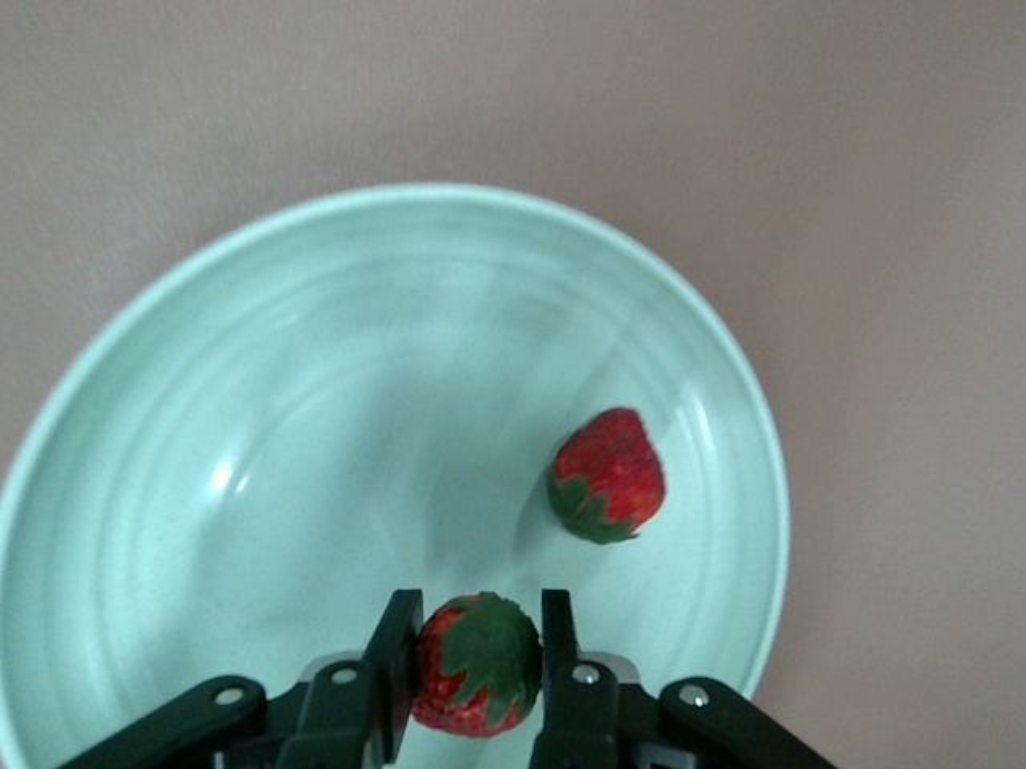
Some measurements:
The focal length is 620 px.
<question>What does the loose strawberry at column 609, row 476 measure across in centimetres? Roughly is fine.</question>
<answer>3cm</answer>
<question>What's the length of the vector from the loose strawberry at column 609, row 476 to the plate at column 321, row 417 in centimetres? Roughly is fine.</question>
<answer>8cm</answer>
